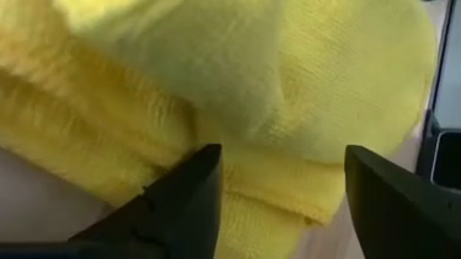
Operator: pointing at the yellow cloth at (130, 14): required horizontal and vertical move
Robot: Needs 0.029m left and 0.045m up to point at the yellow cloth at (130, 14).
